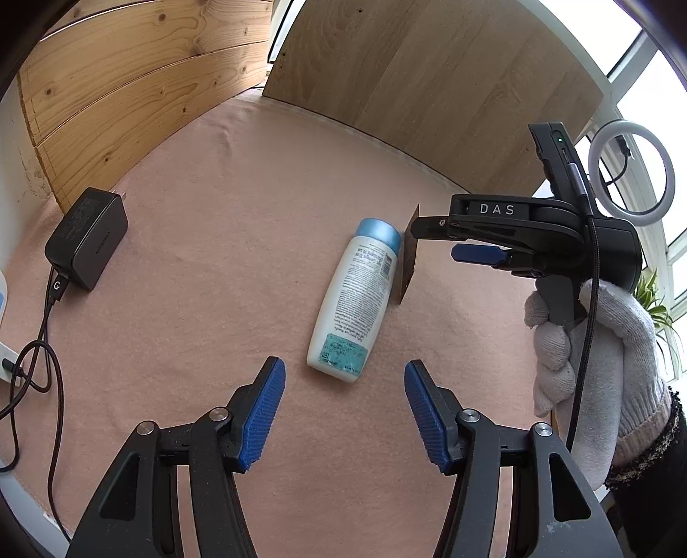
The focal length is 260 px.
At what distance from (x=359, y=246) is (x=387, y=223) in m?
0.042

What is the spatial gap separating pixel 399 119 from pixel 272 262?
1.122ft

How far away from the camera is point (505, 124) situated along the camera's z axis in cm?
33.1

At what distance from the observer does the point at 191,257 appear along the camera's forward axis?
172 mm

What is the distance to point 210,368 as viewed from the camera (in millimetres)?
144

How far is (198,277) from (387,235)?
156mm

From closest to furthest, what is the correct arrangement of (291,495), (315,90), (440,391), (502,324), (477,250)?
(440,391)
(291,495)
(477,250)
(502,324)
(315,90)

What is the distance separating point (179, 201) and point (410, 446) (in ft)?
0.901

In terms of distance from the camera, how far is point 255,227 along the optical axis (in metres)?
0.207

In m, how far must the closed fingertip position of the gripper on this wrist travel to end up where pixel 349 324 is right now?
0.045

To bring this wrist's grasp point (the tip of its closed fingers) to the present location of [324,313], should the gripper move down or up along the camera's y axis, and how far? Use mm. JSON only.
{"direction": "up", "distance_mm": 21}

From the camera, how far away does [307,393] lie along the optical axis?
162mm

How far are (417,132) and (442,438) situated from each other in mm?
449

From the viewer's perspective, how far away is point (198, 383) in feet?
0.448

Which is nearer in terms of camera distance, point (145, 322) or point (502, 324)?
point (145, 322)

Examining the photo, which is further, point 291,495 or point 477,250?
point 477,250

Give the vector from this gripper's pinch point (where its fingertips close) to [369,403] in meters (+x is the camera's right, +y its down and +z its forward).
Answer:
(0.018, 0.044, 0.045)

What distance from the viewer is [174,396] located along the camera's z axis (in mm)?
126

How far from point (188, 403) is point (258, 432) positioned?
0.276 feet

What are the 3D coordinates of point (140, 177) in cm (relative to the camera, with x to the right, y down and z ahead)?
(-19.6, -11.1, 17.9)

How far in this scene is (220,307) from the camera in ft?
0.543

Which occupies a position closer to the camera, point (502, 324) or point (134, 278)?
point (134, 278)

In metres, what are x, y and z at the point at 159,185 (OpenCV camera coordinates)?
(-0.170, -0.098, 0.185)

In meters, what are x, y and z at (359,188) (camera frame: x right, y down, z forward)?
(0.017, -0.121, 0.291)

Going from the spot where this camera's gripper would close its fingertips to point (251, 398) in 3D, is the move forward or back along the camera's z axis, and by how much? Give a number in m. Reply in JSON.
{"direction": "back", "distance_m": 0.046}

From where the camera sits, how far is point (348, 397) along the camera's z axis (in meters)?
0.172

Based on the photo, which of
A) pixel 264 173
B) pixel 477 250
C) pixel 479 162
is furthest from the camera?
pixel 479 162
